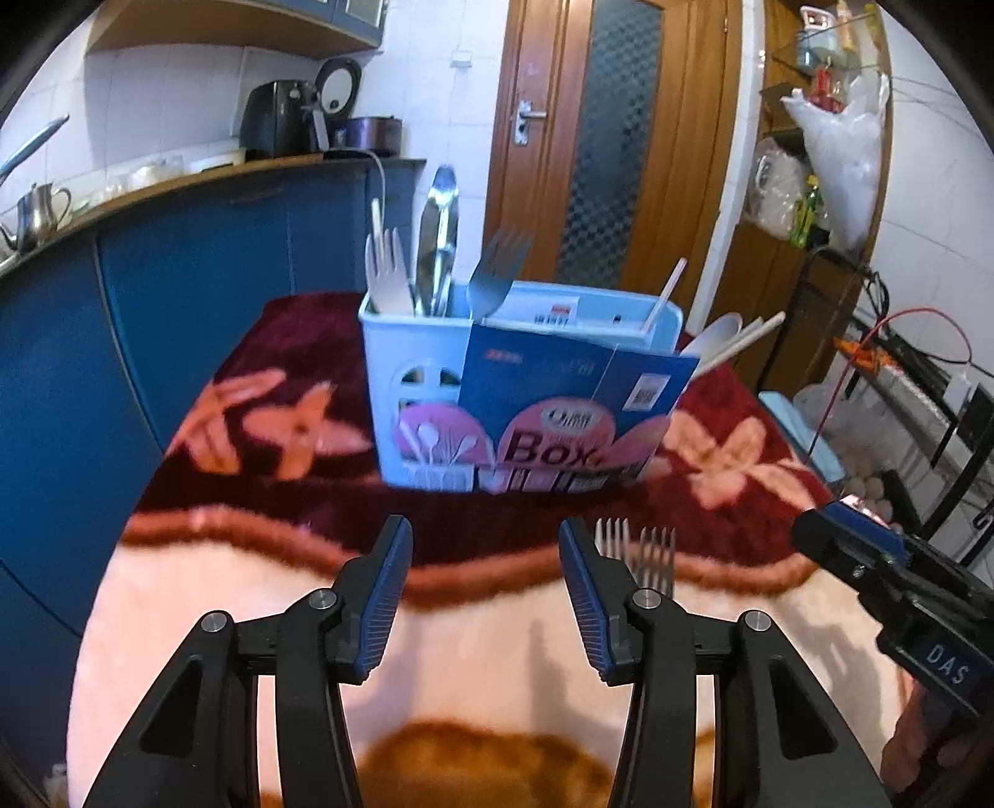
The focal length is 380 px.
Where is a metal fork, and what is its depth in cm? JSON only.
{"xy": [497, 274], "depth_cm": 21.3}
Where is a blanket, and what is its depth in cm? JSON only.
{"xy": [247, 435], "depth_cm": 25.5}
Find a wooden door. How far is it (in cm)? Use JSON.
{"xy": [609, 143], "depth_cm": 104.0}
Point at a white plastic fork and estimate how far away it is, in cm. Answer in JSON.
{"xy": [387, 274], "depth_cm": 19.3}
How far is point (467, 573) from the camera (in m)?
0.188
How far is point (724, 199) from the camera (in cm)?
104.6
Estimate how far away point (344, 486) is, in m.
0.224
